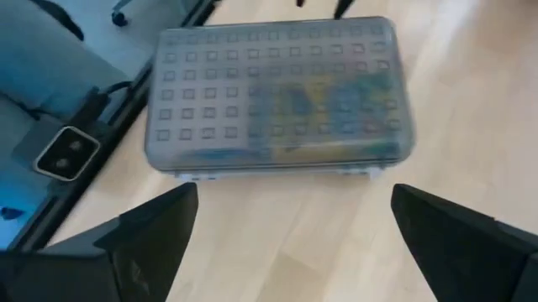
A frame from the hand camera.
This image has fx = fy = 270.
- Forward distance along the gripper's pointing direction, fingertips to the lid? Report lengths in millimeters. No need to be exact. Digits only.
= 115
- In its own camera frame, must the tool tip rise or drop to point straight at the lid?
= up
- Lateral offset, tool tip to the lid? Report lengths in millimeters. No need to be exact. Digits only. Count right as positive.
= -2
